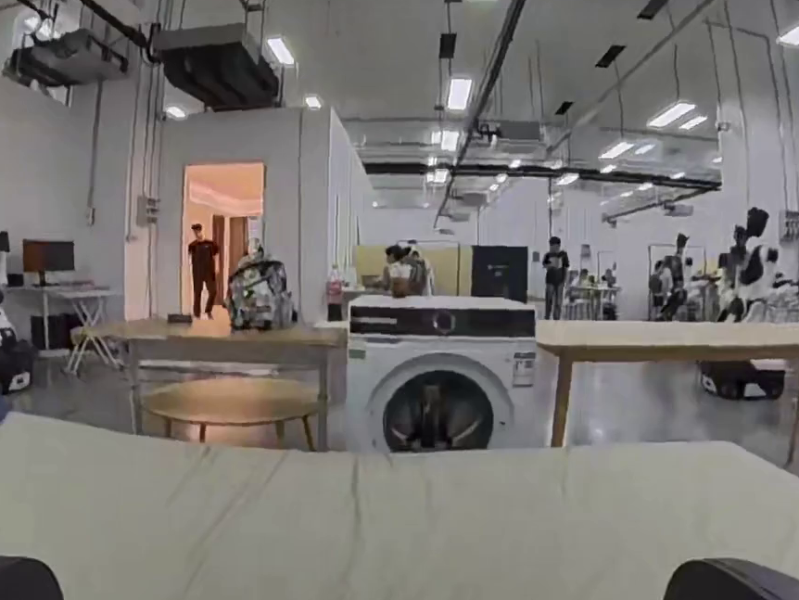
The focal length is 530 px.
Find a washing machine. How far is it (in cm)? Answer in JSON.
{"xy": [437, 366], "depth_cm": 158.6}
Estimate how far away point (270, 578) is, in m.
0.59
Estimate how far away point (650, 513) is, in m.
0.72
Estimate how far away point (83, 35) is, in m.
4.71
